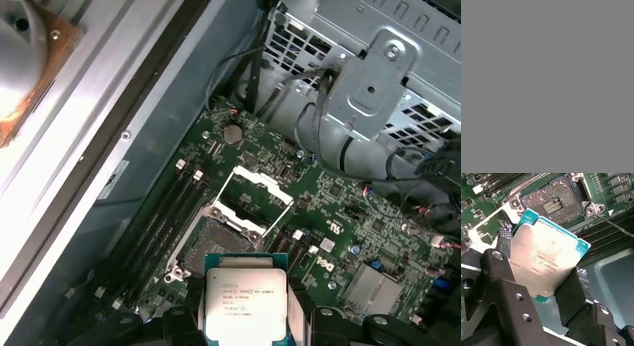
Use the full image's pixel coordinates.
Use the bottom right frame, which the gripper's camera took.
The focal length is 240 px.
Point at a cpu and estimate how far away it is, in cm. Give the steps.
Pixel: (545, 263)
Endpoints: (512, 241), (568, 274)
Apparent size = √((568 - 512)² + (274 - 241)²) = 65 px
Physical size ≈ 4.1 cm
Distance from the camera = focal length × physical size / apparent size = 240 × 4.1 / 65 = 15.1 cm
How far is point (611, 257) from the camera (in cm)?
30.2
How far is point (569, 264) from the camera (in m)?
0.14
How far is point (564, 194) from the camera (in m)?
0.26
